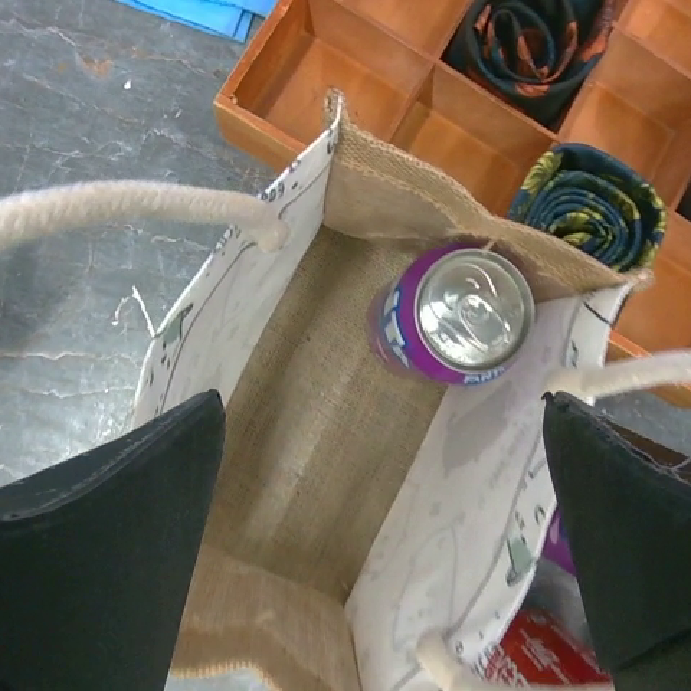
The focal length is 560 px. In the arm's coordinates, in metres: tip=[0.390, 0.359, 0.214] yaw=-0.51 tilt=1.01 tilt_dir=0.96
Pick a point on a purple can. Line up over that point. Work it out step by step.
Purple can: at (451, 323)
Where the gripper would land: (330, 409)
Offset right in the image ~ 0.043 m
Offset up in the image ~ 0.036 m
Image right, in the arm's axes = (cos(yaw), sin(yaw)) = (cos(-0.51), sin(-0.51)) = (0.873, -0.488)
Image up, in the arm's axes = (-sin(yaw), cos(yaw)) = (0.488, 0.873)
Move = offset right * image right + offset up * image up = 0.043 * (0.873, -0.488) + 0.036 * (0.488, 0.873) = (0.055, 0.010) m
Goal = tip + move = (0.390, 0.359) + (0.055, 0.010) = (0.445, 0.369) m
Distance to move = sqrt(0.055**2 + 0.010**2) = 0.056 m
Lined up to begin with (within 0.02 m)? 0.056 >= 0.02, so no
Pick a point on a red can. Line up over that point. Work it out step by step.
Red can: at (537, 654)
Where the gripper would land: (330, 409)
Offset right in the image ~ 0.106 m
Offset up in the image ~ -0.128 m
Image right, in the arm's axes = (cos(yaw), sin(yaw)) = (cos(-0.51), sin(-0.51)) = (0.873, -0.488)
Image up, in the arm's axes = (-sin(yaw), cos(yaw)) = (0.488, 0.873)
Move = offset right * image right + offset up * image up = 0.106 * (0.873, -0.488) + (-0.128) * (0.488, 0.873) = (0.030, -0.163) m
Goal = tip + move = (0.390, 0.359) + (0.030, -0.163) = (0.420, 0.196) m
Distance to move = sqrt(0.030**2 + (-0.163)**2) = 0.166 m
Lined up to begin with (within 0.02 m)? 0.166 >= 0.02, so no
